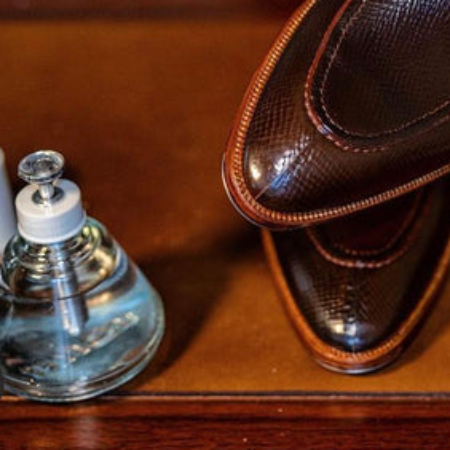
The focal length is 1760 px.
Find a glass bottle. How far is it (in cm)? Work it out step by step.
Pixel: (67, 297)
Opposite edges: (39, 153), (83, 396)
Apparent size = √((83 - 39)² + (396 - 153)²) = 247 px
Real size ≈ 11.6 cm
Depth = focal length × real size / apparent size = 1760 × 11.6 / 247 = 82.7 cm
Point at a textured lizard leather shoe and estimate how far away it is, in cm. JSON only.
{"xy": [431, 32], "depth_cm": 82.2}
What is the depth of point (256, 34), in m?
1.086
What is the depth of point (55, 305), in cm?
82.3
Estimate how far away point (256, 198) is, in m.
0.788
